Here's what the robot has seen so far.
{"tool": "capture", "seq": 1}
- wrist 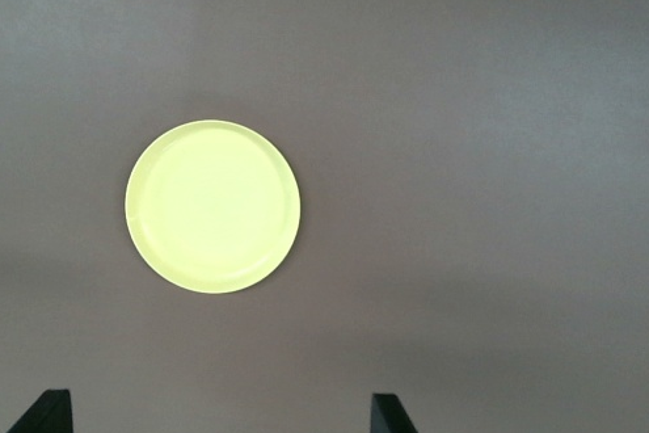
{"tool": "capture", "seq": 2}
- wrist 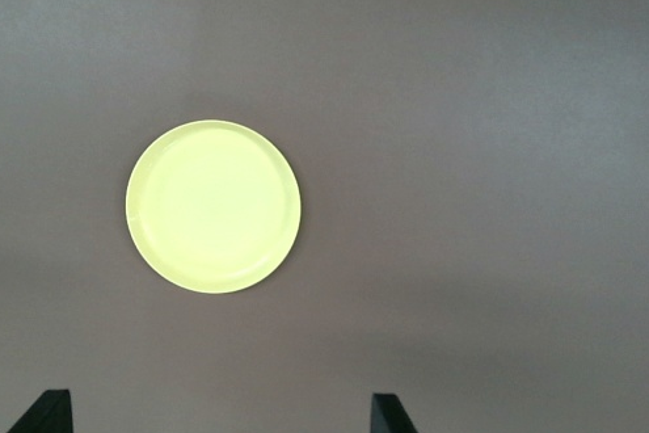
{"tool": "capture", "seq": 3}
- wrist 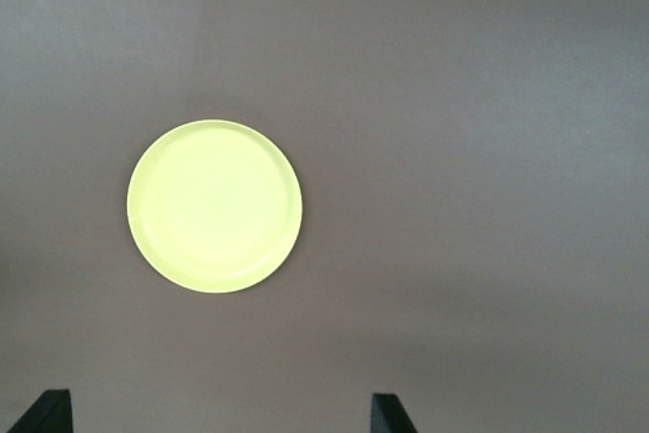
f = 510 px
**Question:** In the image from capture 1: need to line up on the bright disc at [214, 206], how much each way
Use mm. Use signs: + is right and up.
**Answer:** -35, 30

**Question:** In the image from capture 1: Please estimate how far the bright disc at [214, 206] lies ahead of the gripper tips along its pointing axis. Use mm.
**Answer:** 392

